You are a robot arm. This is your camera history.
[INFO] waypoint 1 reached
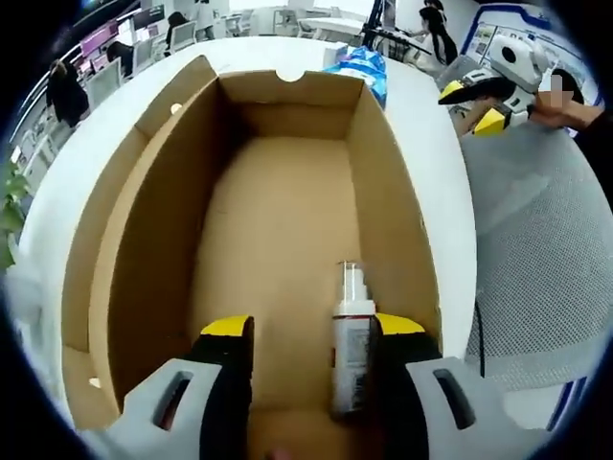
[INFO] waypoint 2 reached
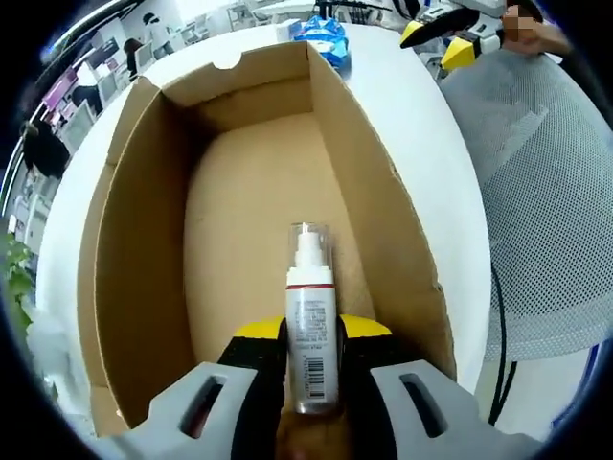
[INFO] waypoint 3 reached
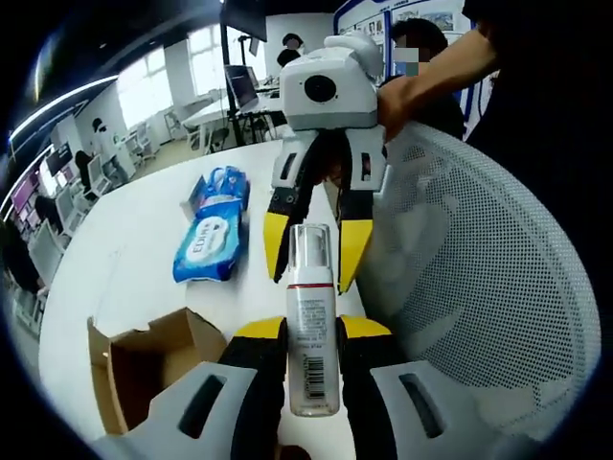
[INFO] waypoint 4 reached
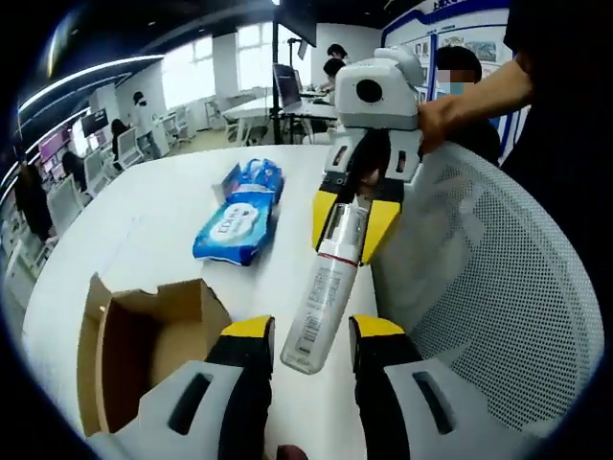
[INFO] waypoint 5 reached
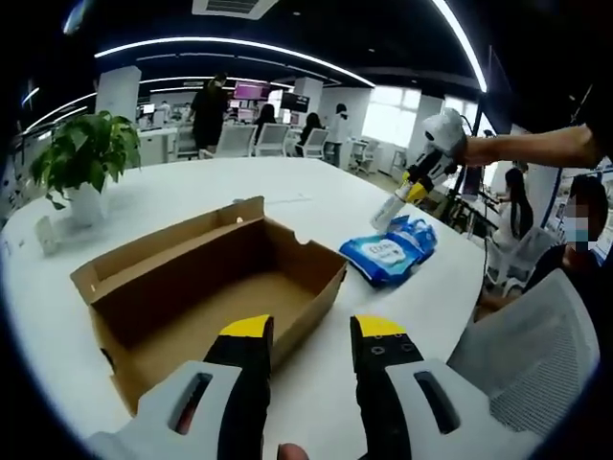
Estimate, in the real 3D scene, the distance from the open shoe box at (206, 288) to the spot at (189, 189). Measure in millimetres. 456
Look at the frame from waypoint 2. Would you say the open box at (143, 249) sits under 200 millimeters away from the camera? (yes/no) Yes.
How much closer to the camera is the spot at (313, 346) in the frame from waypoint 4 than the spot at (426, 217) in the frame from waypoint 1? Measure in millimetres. 93
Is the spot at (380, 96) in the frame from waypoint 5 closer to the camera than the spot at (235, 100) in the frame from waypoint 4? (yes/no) No.
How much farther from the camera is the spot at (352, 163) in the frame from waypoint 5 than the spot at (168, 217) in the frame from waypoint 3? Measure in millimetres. 3937
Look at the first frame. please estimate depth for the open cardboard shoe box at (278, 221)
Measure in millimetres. 178
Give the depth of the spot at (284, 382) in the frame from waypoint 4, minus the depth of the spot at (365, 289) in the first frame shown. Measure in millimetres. 41
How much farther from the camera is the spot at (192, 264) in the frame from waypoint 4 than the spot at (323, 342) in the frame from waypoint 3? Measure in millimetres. 212
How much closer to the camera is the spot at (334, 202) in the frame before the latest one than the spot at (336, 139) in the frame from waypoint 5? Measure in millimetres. 3222
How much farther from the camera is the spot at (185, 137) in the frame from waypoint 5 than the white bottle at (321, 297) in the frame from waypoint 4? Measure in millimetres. 2176
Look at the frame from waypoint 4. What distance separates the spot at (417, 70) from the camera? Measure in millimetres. 128
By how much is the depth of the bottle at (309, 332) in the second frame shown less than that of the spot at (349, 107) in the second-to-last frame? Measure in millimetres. 60
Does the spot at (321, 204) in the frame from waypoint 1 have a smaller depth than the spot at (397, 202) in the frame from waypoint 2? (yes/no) No.
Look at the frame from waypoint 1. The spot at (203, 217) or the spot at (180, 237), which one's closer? spot at (180, 237)
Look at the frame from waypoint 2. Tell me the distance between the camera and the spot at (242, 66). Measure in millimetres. 133
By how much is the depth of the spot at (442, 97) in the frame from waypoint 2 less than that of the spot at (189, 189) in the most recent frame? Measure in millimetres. 334
